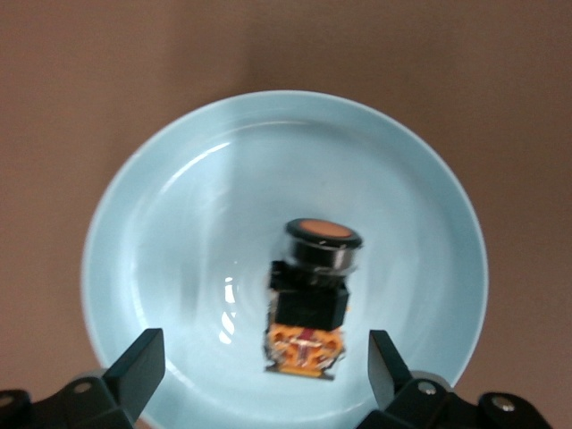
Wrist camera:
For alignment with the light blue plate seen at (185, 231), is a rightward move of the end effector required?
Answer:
nope
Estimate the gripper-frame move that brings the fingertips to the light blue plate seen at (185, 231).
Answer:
left by 3.9 cm; up by 5.5 cm; forward by 0.7 cm
